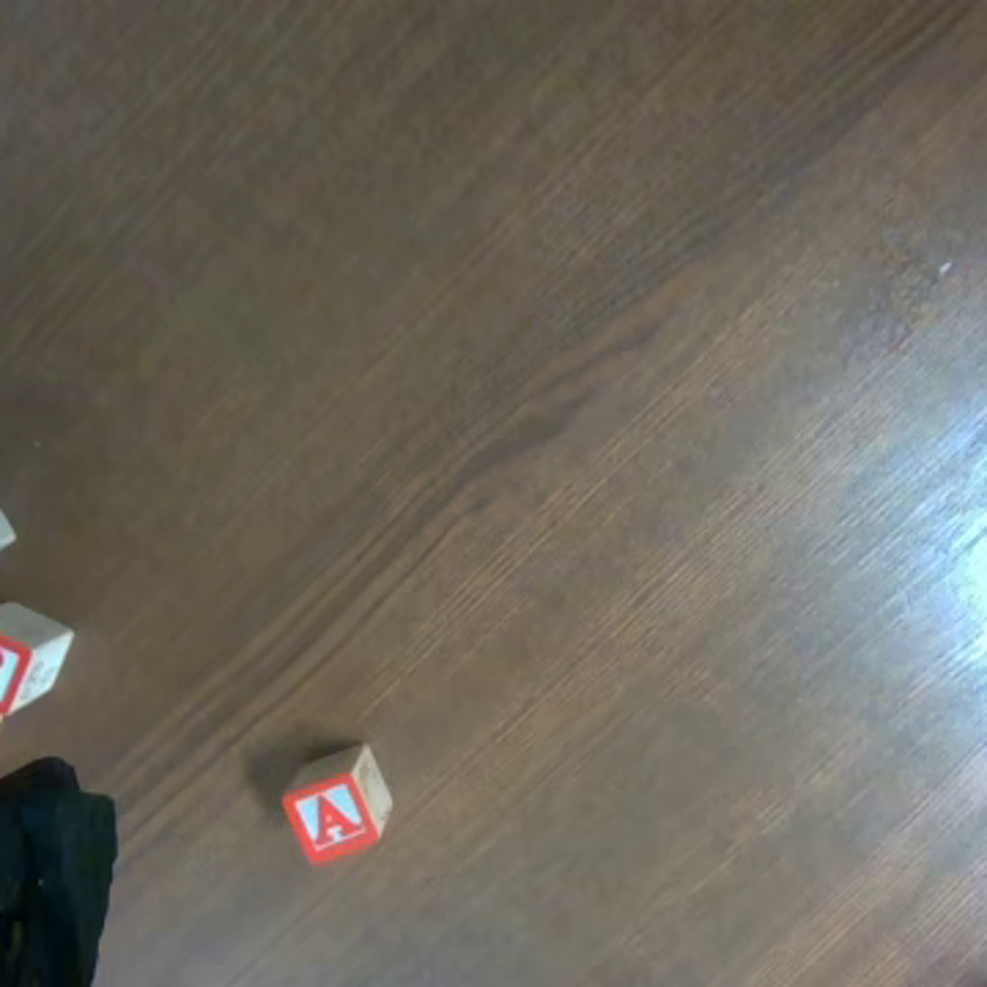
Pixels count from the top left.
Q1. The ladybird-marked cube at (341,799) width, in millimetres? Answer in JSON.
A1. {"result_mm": 38}

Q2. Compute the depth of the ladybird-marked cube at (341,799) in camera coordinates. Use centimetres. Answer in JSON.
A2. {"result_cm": 34.6}

